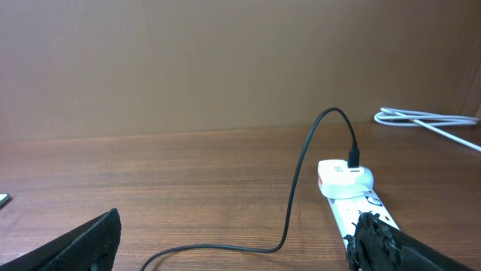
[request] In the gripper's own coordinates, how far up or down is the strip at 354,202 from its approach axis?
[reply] down 0.144 m
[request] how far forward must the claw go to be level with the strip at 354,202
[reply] 0.185 m
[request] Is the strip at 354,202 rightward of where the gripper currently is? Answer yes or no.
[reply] yes
